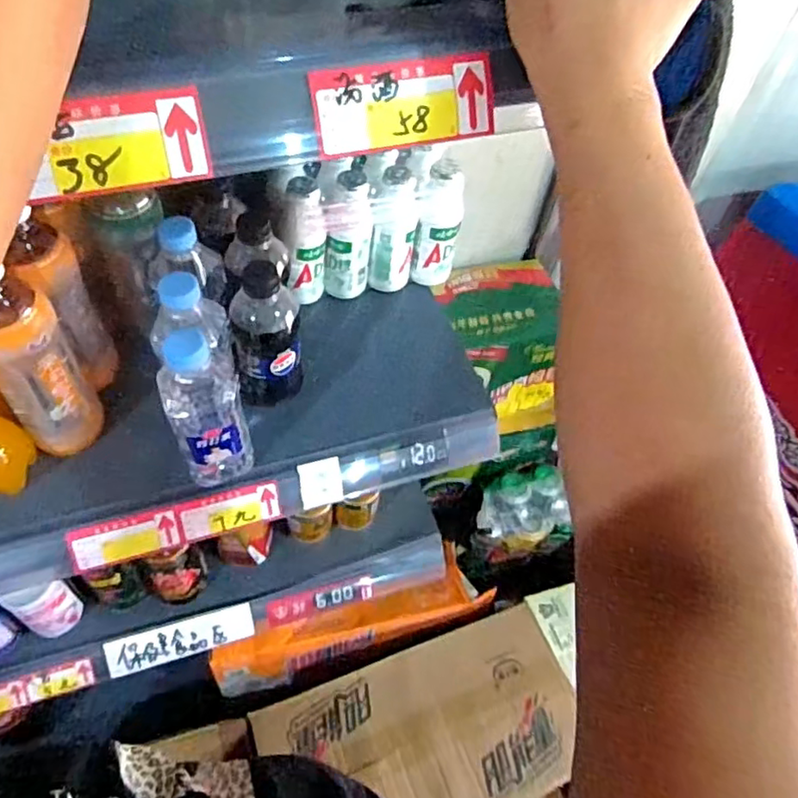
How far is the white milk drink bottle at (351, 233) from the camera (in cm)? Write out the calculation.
Edges: (349, 168), (349, 300)
Physical size ≈ 14.1 cm
Size in the image = 300 - 168 = 132 px
Focal length ≈ 610 px
Distance = focal length · physical size / size in the image = 610 · 14.1 / 132 = 65.2 cm
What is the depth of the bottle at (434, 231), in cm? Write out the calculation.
Edges: (448, 157), (431, 290)
Physical size ≈ 14.5 cm
Size in the image = √((448 - 431)² + (290 - 157)²) = 134 px
Distance = focal length · physical size / size in the image = 610 · 14.5 / 134 = 66.0 cm
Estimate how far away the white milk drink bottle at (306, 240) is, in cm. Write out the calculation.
Edges: (296, 177), (312, 304)
Physical size ≈ 13.4 cm
Size in the image = √((312 - 296)² + (304 - 177)²) = 128 px
Distance = focal length · physical size / size in the image = 610 · 13.4 / 128 = 63.9 cm
